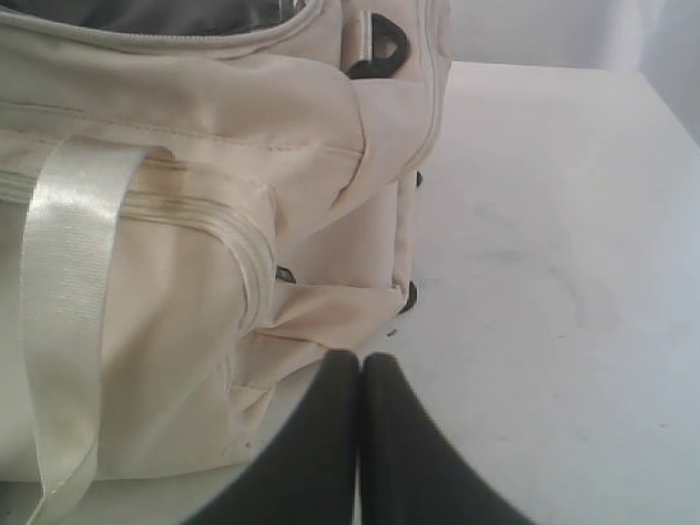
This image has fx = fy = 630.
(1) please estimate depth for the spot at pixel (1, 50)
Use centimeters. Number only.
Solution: 23.7
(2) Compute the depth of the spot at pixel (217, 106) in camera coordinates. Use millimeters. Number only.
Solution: 231
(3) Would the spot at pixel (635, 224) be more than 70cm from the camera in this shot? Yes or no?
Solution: No.
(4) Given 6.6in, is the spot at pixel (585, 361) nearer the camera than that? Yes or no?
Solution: No.
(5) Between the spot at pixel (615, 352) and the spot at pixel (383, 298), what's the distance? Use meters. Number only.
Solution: 0.132
